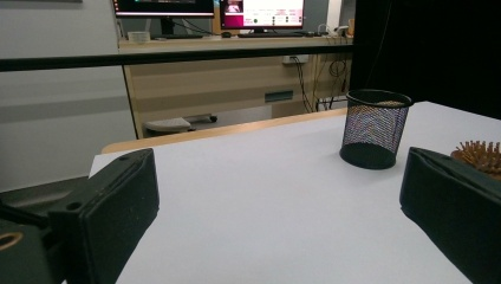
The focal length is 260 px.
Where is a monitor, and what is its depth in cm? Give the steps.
Position in the image: (258, 14)
Endpoints: (221, 16), (303, 16)
Size in the image = 303 - 221 = 82 px
Actual size ≈ 60.0 cm
Depth = focal length * actual size / size in the image = 260 * 60.0 / 82 = 190.2 cm
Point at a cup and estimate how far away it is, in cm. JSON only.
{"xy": [378, 108], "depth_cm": 33.7}
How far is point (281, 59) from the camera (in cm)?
161.7
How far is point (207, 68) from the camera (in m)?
1.47
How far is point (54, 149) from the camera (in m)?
1.29
